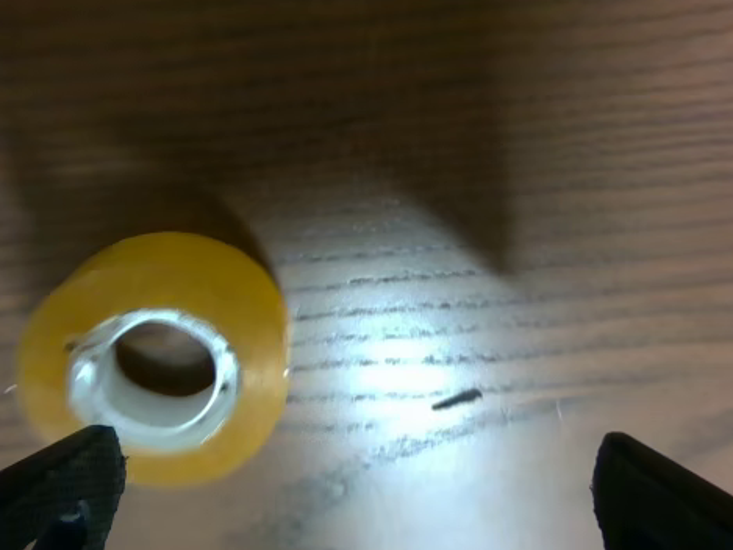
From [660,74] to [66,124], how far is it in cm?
12.5

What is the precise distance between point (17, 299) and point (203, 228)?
47 millimetres

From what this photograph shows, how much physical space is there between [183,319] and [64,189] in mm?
40

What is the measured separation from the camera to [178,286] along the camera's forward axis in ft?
0.316

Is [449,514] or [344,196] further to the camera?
[449,514]

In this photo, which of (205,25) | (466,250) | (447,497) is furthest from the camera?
(447,497)

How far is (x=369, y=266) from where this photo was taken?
0.119 metres

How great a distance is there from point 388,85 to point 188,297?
0.192 ft

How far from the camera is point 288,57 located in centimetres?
10.1

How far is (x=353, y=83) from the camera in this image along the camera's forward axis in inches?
4.08

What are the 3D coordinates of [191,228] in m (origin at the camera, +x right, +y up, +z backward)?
(-0.039, 0.010, -0.111)

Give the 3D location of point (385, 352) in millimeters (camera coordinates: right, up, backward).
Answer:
(5, -19, -128)

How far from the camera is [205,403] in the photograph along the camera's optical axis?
0.362ft

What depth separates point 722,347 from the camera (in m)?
0.138

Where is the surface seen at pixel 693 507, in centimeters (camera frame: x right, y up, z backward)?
(4.5, -3.2, -7.0)

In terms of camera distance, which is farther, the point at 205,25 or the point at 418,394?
the point at 418,394

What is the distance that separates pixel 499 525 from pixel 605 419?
0.046m

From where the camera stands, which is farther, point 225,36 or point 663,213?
point 663,213

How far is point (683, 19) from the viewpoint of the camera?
0.346ft

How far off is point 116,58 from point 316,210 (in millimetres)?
49

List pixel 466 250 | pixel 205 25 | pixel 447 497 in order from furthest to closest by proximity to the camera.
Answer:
1. pixel 447 497
2. pixel 466 250
3. pixel 205 25

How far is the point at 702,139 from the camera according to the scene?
0.115 m

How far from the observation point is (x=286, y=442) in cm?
13.6
